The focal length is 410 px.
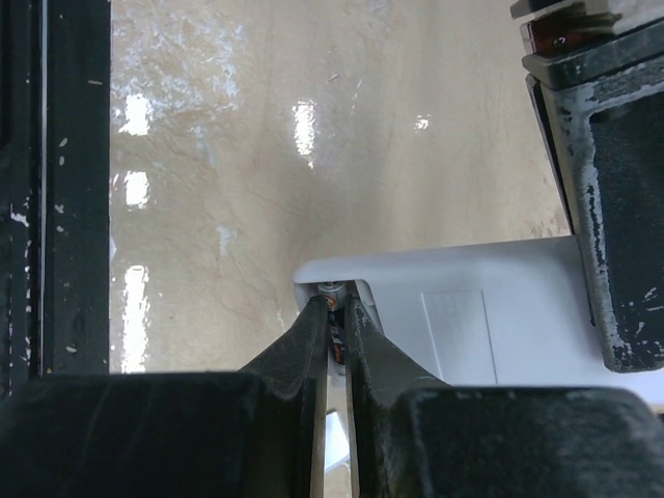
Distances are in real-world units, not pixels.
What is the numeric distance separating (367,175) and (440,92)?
8.8 centimetres

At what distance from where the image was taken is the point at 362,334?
10.2 centimetres

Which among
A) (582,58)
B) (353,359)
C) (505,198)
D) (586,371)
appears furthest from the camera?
(505,198)

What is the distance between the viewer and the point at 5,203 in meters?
0.231

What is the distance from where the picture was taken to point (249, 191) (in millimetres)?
269

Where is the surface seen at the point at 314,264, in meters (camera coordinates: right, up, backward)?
(-0.009, -0.003, -0.141)

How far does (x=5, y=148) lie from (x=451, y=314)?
0.861ft

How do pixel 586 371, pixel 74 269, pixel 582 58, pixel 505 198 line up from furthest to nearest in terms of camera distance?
pixel 505 198 > pixel 74 269 > pixel 586 371 > pixel 582 58

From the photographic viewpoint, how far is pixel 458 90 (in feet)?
1.018

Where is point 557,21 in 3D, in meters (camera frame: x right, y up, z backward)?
(0.043, 0.046, -0.080)

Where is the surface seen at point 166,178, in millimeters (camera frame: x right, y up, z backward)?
(-110, 48, -256)

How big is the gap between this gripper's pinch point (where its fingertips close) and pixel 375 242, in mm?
146

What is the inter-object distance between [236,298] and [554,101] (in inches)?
8.99

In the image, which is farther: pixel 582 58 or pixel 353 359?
pixel 353 359

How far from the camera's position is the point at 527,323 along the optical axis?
0.383ft

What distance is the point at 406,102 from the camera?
0.981ft

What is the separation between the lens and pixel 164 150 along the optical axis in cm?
25.7

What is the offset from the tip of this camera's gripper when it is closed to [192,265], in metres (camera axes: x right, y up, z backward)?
(-0.093, 0.012, -0.110)

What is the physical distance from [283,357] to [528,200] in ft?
0.964

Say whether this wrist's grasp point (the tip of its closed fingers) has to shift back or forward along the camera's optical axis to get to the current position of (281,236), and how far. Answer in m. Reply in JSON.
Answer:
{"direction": "forward", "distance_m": 0.124}

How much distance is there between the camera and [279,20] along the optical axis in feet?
0.909

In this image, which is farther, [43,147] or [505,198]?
[505,198]

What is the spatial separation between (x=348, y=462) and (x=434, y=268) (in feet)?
0.693

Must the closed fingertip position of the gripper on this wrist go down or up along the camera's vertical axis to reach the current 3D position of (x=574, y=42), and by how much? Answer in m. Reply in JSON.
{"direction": "up", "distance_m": 0.058}

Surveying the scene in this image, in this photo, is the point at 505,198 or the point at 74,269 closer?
the point at 74,269

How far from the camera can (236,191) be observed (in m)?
0.267

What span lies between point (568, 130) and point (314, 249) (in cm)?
21.7
